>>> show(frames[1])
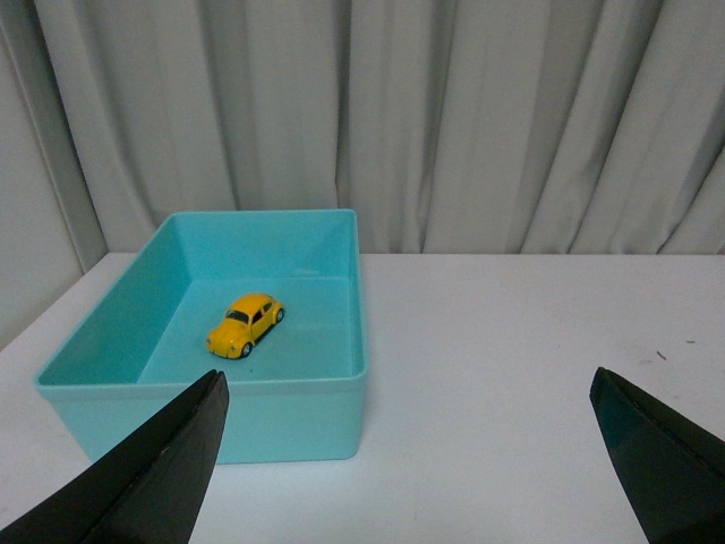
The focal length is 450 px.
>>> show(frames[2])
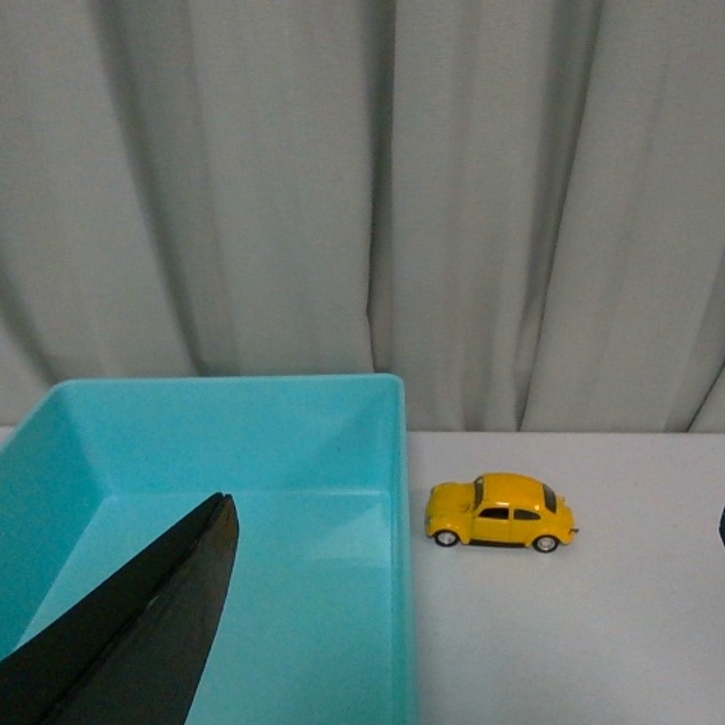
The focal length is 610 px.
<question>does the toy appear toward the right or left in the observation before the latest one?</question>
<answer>left</answer>
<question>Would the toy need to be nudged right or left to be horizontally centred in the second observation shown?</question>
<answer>left</answer>
